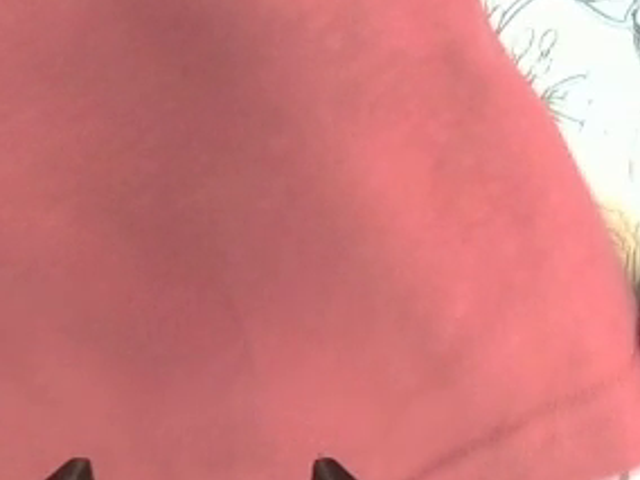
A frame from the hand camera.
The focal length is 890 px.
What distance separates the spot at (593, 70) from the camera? The camera is separated from the spot at (593, 70) by 18.5 cm.
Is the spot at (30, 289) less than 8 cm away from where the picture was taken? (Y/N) N
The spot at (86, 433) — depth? Relative to the camera, the spot at (86, 433) sits at a depth of 18.1 cm.
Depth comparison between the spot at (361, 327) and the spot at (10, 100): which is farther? Of the spot at (361, 327) and the spot at (10, 100), the camera is farther from the spot at (361, 327).
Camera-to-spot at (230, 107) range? The spot at (230, 107) has a depth from the camera of 17.0 cm.
